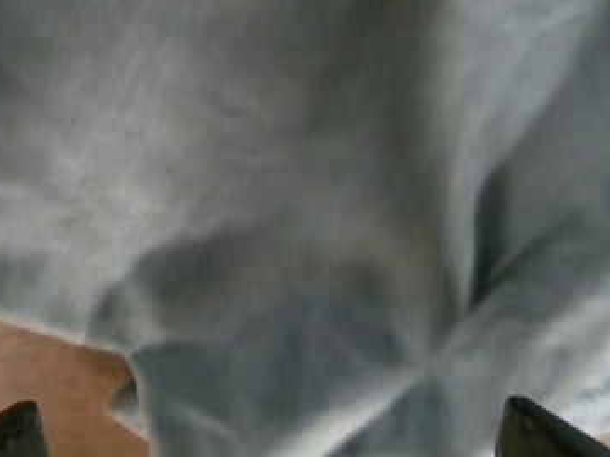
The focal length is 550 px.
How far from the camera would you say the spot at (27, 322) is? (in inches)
4.2 in
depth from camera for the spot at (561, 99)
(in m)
0.095 m
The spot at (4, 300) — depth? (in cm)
10.2 cm
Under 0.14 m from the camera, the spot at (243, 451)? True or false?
True
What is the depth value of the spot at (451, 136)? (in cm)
9.4 cm
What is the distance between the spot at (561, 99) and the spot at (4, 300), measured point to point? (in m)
0.107 m
